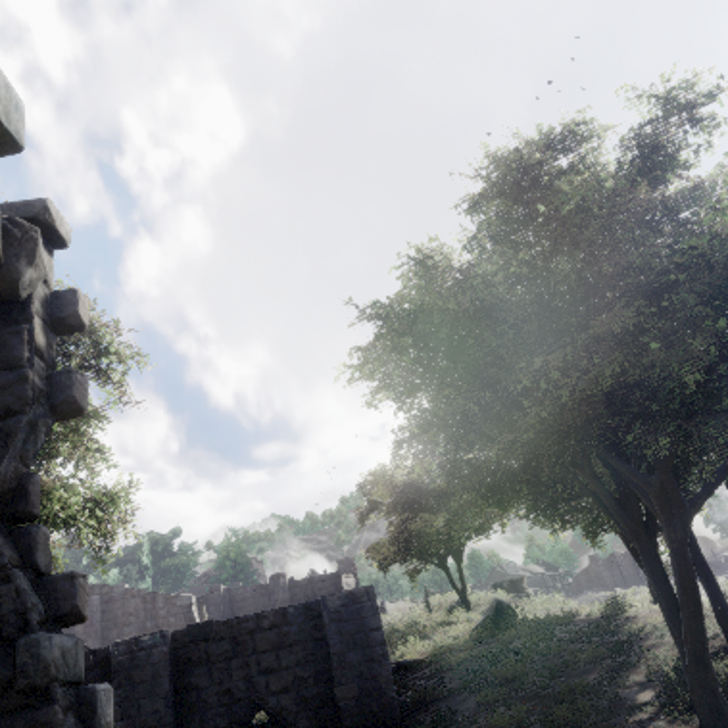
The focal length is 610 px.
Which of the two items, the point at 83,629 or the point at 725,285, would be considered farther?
the point at 83,629

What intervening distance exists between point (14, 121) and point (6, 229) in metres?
1.25

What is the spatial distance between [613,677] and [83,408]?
465 inches

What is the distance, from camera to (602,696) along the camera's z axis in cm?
1151

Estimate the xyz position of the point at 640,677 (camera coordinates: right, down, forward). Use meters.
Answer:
(5.56, 6.31, 12.04)

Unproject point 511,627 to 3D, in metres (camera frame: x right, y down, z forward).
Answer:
(4.94, 8.81, 20.08)

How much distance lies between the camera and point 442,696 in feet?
48.3

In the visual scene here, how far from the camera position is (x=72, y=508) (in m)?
12.5

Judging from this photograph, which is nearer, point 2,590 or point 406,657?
point 2,590

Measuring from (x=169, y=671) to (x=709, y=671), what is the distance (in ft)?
36.4

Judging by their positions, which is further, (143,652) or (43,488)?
(143,652)

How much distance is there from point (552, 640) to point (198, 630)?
8.95m

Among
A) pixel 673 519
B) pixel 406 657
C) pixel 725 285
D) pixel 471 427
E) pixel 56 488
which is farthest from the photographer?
pixel 406 657

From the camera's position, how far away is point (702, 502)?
926 cm

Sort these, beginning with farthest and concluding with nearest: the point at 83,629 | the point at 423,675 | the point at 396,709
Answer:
the point at 83,629 > the point at 423,675 > the point at 396,709

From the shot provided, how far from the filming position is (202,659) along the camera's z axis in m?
14.2

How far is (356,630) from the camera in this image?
14125 millimetres

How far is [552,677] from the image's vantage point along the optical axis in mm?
13098

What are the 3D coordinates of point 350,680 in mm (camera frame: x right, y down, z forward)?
(-296, 7219, 13638)

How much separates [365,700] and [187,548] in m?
68.6

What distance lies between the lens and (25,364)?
493 cm

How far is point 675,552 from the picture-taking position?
9.24m

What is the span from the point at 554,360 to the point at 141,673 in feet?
38.7
